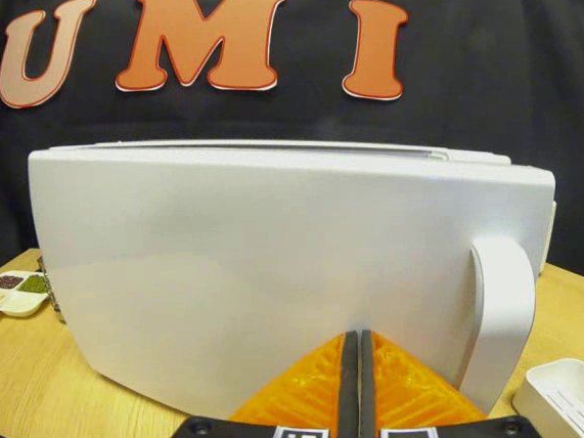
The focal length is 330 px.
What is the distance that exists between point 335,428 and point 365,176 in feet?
0.33

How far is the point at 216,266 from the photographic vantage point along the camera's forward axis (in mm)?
143

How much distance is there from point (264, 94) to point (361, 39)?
11.18 inches

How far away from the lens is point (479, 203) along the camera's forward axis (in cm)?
11.3

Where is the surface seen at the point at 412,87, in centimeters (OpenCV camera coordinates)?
(29.2, -37.4, 71.5)

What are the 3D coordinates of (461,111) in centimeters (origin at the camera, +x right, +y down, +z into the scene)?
(44.9, -33.1, 74.8)

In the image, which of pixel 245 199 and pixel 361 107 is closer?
pixel 245 199

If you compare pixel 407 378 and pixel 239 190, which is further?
pixel 239 190

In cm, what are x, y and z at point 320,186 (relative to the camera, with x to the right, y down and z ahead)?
(1.1, -1.4, 12.4)

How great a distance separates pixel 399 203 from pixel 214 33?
2.309 feet

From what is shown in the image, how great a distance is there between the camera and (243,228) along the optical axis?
5.33 inches

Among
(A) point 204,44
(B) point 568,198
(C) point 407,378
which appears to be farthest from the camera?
(B) point 568,198

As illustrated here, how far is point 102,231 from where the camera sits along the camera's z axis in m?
0.15

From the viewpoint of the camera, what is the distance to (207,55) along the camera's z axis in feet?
2.05

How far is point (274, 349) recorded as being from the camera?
151 millimetres

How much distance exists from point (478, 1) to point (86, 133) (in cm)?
116.6

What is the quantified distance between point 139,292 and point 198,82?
0.63 metres

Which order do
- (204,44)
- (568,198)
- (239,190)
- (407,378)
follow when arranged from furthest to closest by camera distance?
1. (568,198)
2. (204,44)
3. (239,190)
4. (407,378)

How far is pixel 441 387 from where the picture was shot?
91mm

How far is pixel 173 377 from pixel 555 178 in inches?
41.85

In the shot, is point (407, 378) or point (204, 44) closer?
point (407, 378)

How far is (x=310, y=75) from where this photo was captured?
0.68 meters

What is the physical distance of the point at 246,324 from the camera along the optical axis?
0.15 metres
